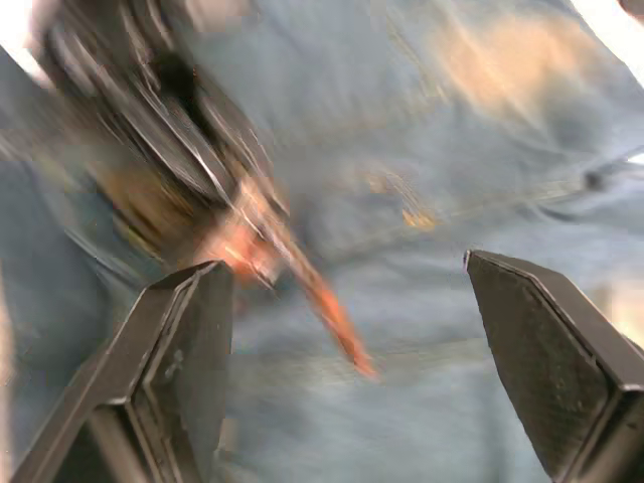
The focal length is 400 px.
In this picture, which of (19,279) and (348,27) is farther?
(348,27)

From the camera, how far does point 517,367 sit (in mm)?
80

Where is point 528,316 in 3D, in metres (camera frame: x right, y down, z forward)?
(0.039, 0.015, 0.075)

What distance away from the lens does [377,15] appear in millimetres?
280

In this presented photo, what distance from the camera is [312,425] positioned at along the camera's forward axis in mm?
169

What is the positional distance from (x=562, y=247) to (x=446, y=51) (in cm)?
15.7

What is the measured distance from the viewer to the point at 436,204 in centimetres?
22.3

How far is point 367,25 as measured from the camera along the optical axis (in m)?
0.272

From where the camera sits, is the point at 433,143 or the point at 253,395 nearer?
the point at 253,395

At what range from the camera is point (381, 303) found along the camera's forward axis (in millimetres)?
196

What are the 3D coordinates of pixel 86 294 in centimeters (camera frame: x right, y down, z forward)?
(-9.6, 2.2, 16.0)

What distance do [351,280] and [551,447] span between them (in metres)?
0.129

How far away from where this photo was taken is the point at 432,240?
0.699 ft

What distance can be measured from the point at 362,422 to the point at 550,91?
271 millimetres

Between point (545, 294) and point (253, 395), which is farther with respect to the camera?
point (253, 395)

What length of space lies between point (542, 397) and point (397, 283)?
0.130 meters

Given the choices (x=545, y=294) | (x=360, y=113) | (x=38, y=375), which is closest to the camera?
(x=545, y=294)

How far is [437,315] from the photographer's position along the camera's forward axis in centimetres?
20.3

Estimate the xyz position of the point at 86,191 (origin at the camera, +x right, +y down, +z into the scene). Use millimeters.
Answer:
(-99, -20, 165)

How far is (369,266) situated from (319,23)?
169mm

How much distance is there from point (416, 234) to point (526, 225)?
0.072 meters

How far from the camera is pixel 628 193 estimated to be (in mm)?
263

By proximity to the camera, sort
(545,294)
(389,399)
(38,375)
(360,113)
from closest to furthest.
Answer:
(545,294) → (38,375) → (389,399) → (360,113)
